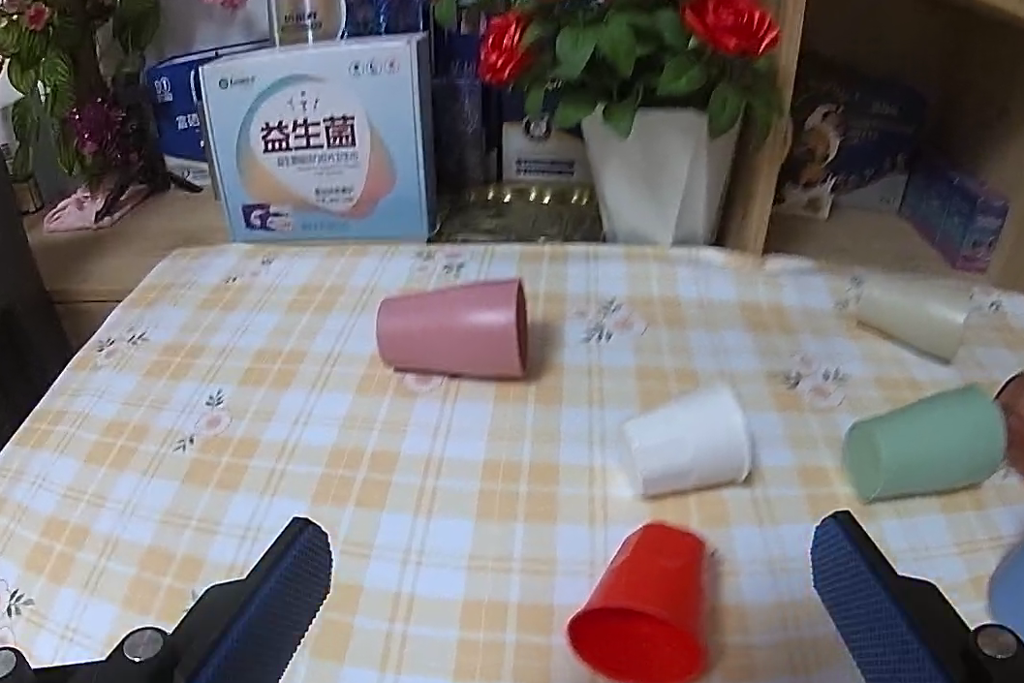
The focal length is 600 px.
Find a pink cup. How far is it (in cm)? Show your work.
Pixel: (466, 330)
Endpoints: (377, 329), (527, 329)
Span in the image = 527 - 377 = 150 px
Physical span ≈ 10.9 cm
Distance from the camera = focal length × physical span / span in the image = 600 × 10.9 / 150 = 43.6 cm
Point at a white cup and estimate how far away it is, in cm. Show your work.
Pixel: (687, 445)
Endpoints: (625, 451), (748, 431)
Span in the image = √((748 - 625)² + (451 - 431)²) = 125 px
Physical span ≈ 7.1 cm
Distance from the camera = focal length × physical span / span in the image = 600 × 7.1 / 125 = 34.1 cm
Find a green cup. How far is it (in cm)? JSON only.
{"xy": [946, 440], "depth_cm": 32.5}
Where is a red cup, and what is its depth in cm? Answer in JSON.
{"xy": [638, 633], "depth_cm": 27.1}
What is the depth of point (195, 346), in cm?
45.4
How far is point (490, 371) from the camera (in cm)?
41.8
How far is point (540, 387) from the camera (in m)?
0.437
